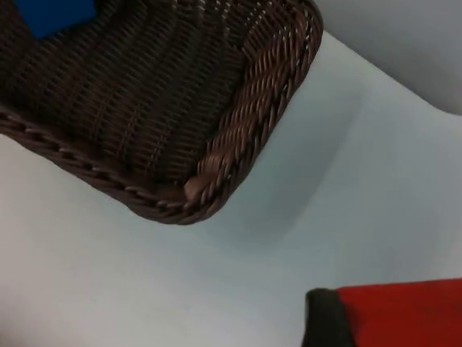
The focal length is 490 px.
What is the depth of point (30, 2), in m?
0.33
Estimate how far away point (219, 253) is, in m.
0.36
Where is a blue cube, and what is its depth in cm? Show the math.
Location: (51, 8)
Edge pixels: (19, 11), (95, 11)
Apparent size = 95 − 19 = 76 px
Real size ≈ 5.4 cm
Distance from the camera = focal length × real size / apparent size = 490 × 5.4 / 76 = 34.8 cm
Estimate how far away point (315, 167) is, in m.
0.39
